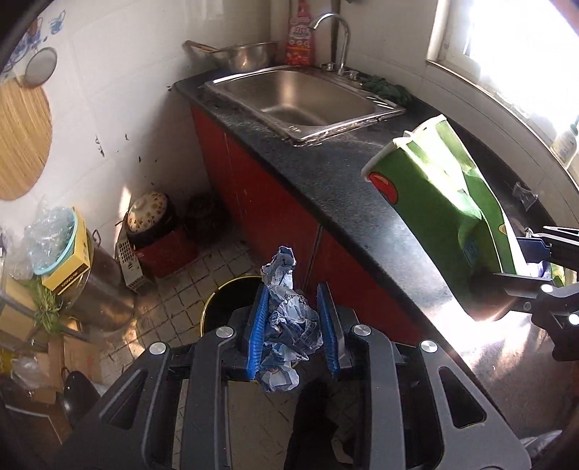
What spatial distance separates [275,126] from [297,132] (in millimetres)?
48

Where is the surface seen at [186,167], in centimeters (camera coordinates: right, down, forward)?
(-51.1, -32.8, 97.3)

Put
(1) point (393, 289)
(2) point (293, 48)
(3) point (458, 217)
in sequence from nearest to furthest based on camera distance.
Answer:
(3) point (458, 217) → (1) point (393, 289) → (2) point (293, 48)

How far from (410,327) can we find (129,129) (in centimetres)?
107.9

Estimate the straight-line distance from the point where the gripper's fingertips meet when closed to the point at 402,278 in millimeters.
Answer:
168

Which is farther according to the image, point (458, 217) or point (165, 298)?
point (165, 298)

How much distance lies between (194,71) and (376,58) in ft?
2.244

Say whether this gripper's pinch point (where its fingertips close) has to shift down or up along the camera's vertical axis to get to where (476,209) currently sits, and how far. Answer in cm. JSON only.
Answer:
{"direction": "up", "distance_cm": 4.8}

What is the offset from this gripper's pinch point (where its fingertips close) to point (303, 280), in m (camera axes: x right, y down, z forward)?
(0.038, 0.101, 0.507)

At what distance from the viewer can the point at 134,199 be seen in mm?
890

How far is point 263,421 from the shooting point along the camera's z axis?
0.671m

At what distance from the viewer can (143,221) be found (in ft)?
2.609

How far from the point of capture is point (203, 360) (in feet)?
0.198

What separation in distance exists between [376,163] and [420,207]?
0.030 m

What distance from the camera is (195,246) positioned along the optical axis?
1.076 metres

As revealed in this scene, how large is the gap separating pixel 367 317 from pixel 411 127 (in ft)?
1.533

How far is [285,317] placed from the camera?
4.27 inches

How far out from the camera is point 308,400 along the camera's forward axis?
0.675 meters

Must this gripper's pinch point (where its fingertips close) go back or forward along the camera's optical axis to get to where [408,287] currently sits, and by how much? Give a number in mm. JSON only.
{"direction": "forward", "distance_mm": 97}

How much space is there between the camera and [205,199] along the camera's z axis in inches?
41.52

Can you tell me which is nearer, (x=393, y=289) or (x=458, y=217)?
(x=458, y=217)

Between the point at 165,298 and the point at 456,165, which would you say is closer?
the point at 456,165

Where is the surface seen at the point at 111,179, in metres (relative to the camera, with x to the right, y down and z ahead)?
(-0.801, -0.243, 0.731)

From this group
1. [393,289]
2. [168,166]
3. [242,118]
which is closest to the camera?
[393,289]

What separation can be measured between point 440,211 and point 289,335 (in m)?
0.098

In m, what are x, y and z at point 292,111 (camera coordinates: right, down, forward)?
(0.006, -0.464, 0.750)

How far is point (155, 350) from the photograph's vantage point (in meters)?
0.062
